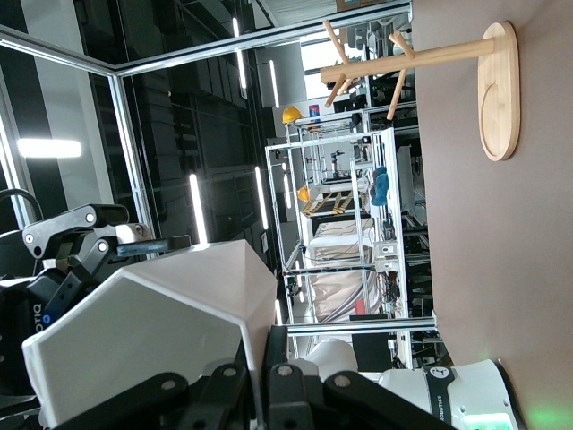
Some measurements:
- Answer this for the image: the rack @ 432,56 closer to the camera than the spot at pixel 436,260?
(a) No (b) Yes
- (b)
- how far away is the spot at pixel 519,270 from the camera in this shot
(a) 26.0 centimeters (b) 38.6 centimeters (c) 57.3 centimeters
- (c)
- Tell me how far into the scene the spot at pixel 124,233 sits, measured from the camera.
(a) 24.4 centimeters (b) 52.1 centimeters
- (a)
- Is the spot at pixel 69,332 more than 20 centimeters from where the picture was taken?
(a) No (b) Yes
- (a)
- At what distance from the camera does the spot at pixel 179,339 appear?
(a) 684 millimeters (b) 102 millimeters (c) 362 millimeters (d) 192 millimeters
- (d)
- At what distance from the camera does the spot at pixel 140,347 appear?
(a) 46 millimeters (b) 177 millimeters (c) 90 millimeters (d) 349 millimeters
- (b)
